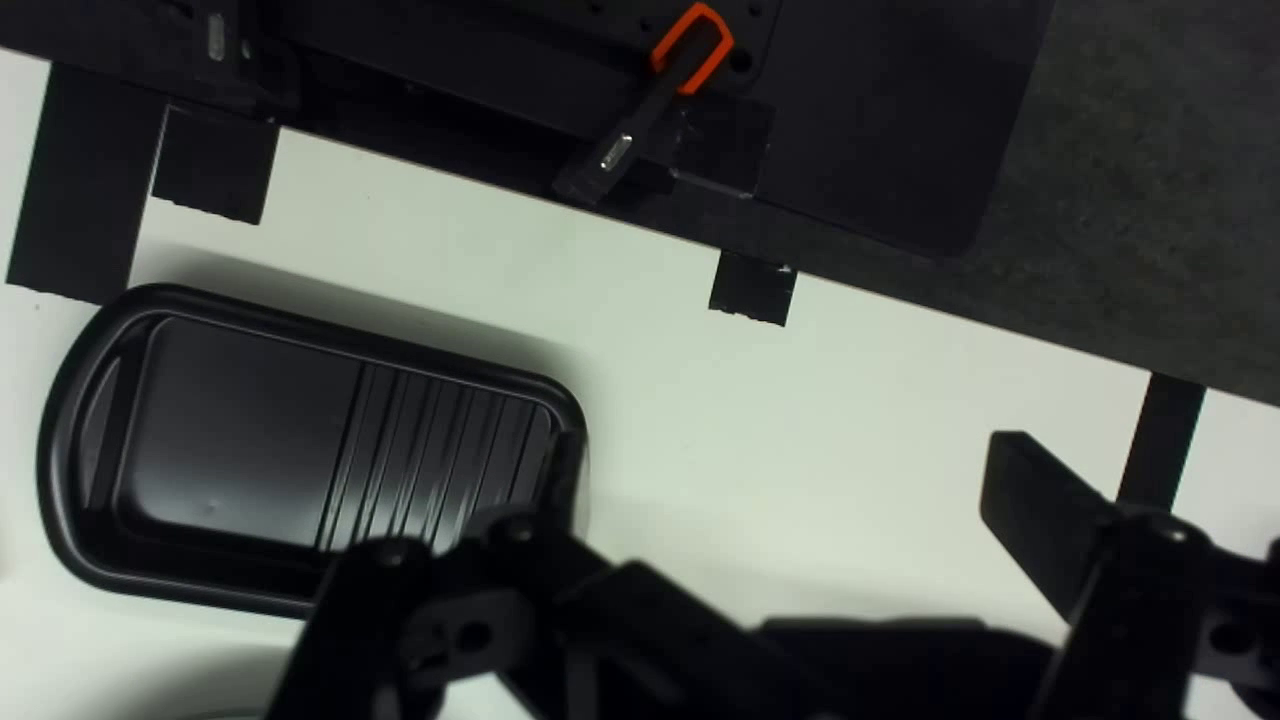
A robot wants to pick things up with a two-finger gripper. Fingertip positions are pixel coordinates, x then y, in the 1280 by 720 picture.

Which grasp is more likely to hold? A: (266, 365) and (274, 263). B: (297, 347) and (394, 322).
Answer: A

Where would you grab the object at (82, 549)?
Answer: [[284, 251], [295, 385]]

